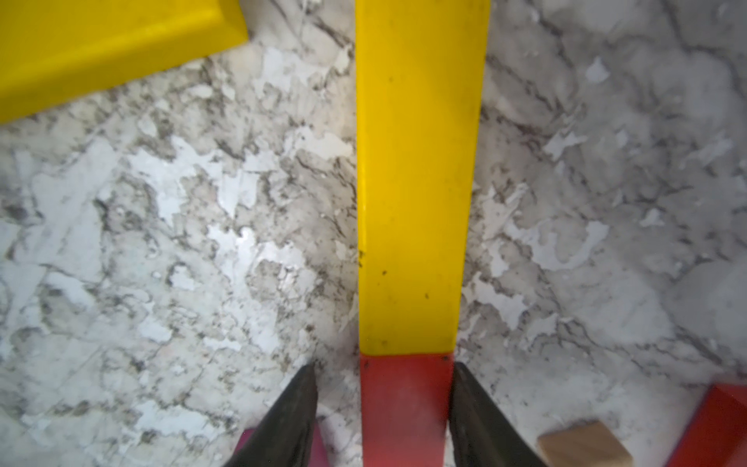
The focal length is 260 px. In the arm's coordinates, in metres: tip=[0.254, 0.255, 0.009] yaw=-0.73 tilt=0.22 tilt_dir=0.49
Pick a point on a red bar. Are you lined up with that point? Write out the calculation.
Red bar: pixel (404, 408)
Spot straight below the gripper: (377, 380)
Gap right in the picture ≈ 0.008 m
Gap up in the picture ≈ 0.000 m
Picture right, in the arm's axes = (cos(yaw), sin(yaw)) = (cos(-0.73), sin(-0.73)) = (0.745, -0.667)
Picture up, in the arm's axes = (-sin(yaw), cos(yaw)) = (0.667, 0.745)
Move = gap right × picture right + gap up × picture up = 0.008 × (0.745, -0.667) + 0.000 × (0.667, 0.745) = (0.006, -0.005) m
Target = tip + move = (0.254, 0.255) + (0.006, -0.005) = (0.260, 0.250) m
Distance to move = √(0.006² + (-0.005)²) = 0.008 m
Lined up (within 0.02 m)? 0.008 < 0.02, so yes
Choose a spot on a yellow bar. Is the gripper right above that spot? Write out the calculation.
Yellow bar: pixel (416, 181)
Spot straight below the gripper: (377, 380)
Gap right in the picture ≈ 0.008 m
Gap up in the picture ≈ 0.068 m
Picture right, in the arm's axes = (cos(yaw), sin(yaw)) = (cos(-0.73), sin(-0.73)) = (0.745, -0.667)
Picture up, in the arm's axes = (-sin(yaw), cos(yaw)) = (0.667, 0.745)
Move = gap right × picture right + gap up × picture up = 0.008 × (0.745, -0.667) + 0.068 × (0.667, 0.745) = (0.051, 0.045) m
Target = tip + move = (0.254, 0.255) + (0.051, 0.045) = (0.305, 0.300) m
Distance to move = √(0.051² + 0.045²) = 0.068 m
Lined up (within 0.02 m)? 0.068 ≥ 0.02, so no
